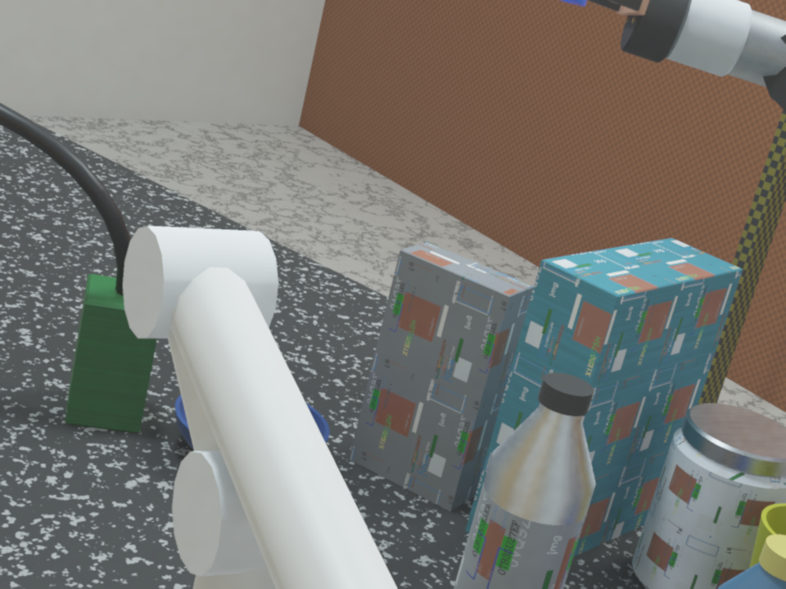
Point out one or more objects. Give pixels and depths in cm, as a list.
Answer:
- box [630, 358]: 96.5 cm
- jar [711, 498]: 95.5 cm

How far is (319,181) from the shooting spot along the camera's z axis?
180.57 inches

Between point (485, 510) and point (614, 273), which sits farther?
point (614, 273)

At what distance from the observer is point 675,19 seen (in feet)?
3.701

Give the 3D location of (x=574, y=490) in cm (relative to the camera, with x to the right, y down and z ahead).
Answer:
(10.4, 11.2, 82.1)

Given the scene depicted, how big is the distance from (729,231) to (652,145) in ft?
1.151

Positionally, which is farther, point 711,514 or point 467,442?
point 467,442

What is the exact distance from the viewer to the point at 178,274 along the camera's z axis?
684 mm

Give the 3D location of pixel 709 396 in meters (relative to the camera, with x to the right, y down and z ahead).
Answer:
(0.701, 0.226, 3.174)

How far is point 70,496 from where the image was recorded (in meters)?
0.947

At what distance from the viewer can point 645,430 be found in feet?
3.379

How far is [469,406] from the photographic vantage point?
3.352 feet

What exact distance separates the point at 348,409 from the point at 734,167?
272.2 cm

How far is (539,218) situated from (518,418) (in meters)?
3.309

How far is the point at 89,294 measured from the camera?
101.6 cm

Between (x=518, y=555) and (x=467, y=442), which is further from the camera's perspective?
(x=467, y=442)

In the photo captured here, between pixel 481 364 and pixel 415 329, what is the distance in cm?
5.7

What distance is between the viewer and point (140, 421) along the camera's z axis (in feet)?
3.428
